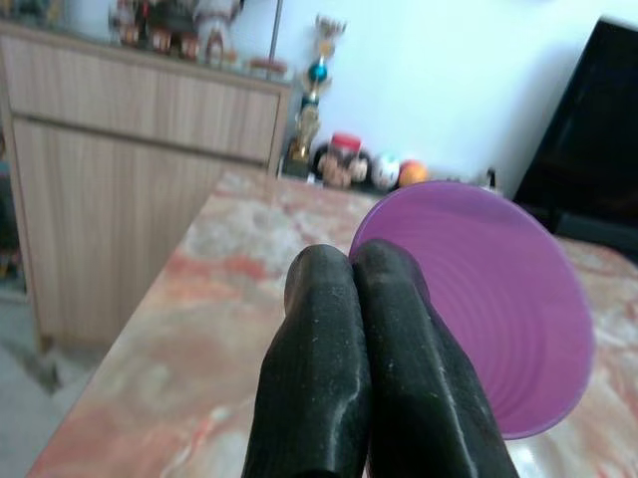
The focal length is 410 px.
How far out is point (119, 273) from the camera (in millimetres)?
1030

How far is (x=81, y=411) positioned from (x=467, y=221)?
0.952 ft

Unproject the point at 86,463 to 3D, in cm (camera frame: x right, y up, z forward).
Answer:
(-14.8, -14.3, 25.1)

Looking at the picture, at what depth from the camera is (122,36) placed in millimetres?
843

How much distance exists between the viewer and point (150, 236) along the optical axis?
0.98 metres

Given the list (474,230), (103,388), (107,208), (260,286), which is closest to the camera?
(474,230)

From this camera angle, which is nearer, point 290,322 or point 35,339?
point 290,322

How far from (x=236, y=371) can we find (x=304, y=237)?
0.28m

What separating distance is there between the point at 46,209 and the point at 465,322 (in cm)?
108.5

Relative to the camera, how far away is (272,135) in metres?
0.88

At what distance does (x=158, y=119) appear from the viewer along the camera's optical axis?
86.4 centimetres

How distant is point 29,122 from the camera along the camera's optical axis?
868 millimetres

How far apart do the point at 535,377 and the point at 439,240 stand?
0.171 feet

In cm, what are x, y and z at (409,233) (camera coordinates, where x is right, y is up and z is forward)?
(3.0, 0.1, 13.9)

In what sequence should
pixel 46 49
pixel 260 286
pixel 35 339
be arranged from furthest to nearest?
1. pixel 35 339
2. pixel 46 49
3. pixel 260 286

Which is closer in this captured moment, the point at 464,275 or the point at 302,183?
the point at 464,275

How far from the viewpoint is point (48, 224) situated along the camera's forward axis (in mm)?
975

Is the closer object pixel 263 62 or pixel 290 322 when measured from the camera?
pixel 290 322

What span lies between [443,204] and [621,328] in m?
0.60

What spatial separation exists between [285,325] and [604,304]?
0.72 meters

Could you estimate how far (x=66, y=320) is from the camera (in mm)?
1105

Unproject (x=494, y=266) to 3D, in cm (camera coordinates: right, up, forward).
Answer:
(6.0, -1.0, 13.9)

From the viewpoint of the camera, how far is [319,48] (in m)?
1.32
